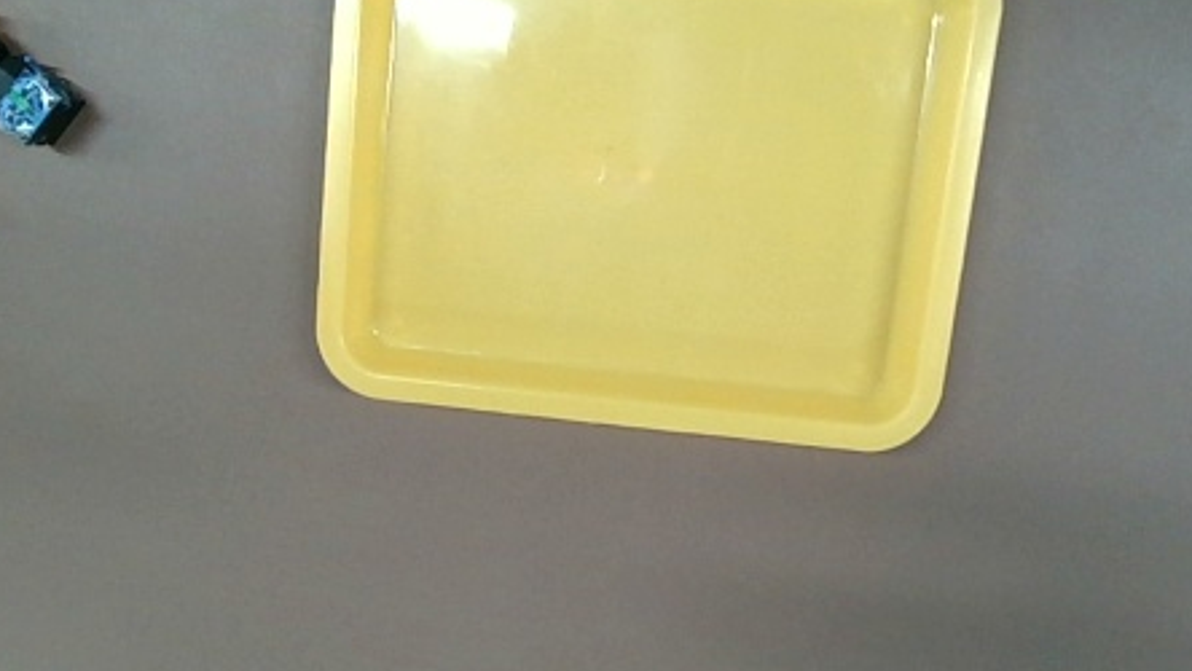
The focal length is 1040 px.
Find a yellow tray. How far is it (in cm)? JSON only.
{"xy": [653, 148], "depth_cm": 56.0}
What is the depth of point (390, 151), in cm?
56.9
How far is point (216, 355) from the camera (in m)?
0.59
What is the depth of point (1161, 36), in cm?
53.5
